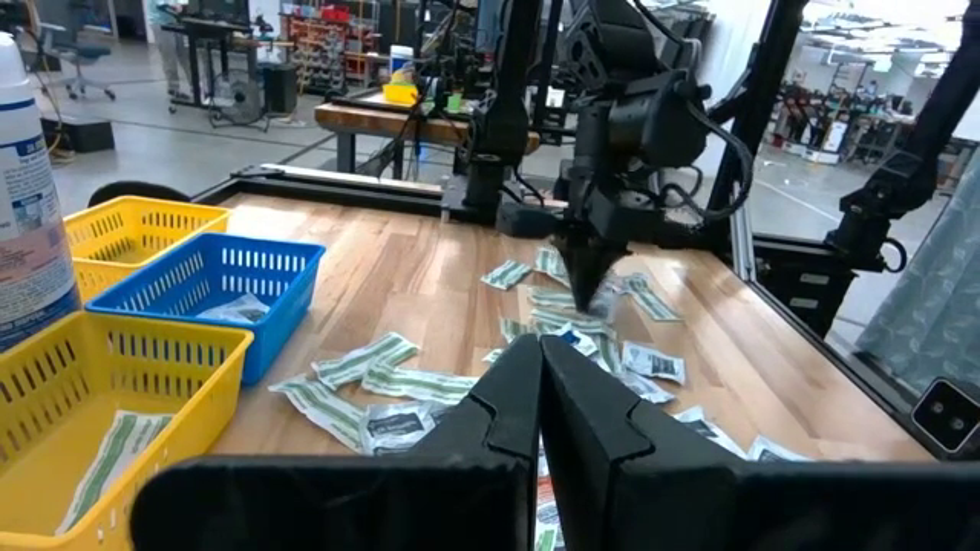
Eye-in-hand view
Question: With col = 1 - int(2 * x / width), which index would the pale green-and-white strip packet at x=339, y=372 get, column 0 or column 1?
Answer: Column 1

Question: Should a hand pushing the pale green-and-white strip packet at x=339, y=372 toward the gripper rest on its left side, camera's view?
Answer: Yes

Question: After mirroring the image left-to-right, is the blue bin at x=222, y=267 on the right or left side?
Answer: Right

